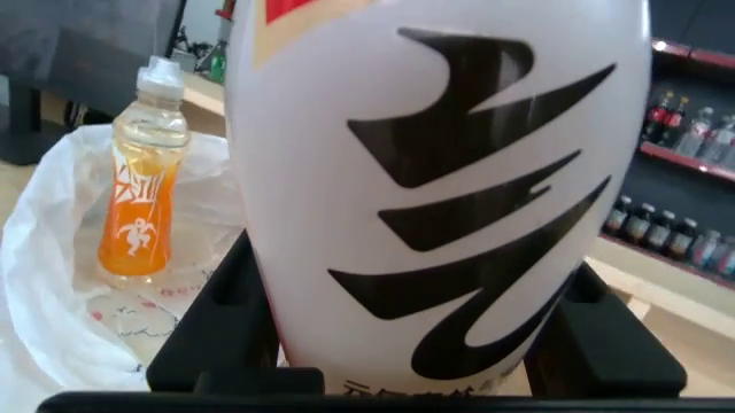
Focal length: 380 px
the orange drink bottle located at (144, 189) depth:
359 millimeters
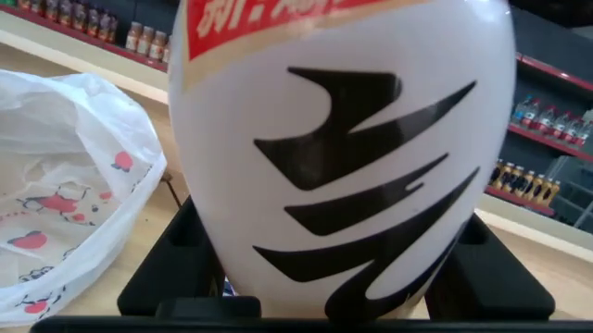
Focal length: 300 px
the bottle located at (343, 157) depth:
52 millimeters
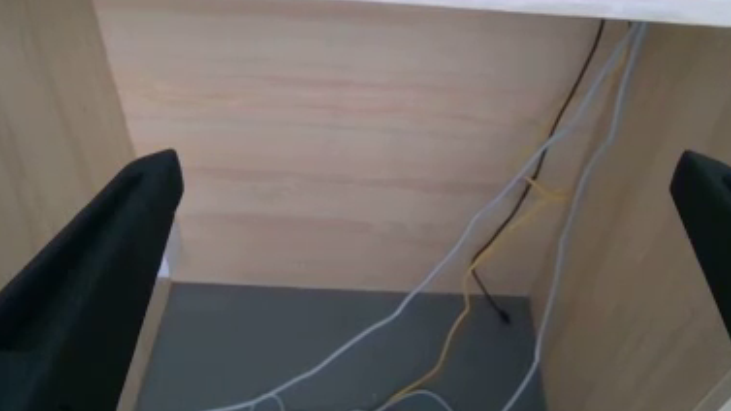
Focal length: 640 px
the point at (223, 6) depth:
862 millimeters
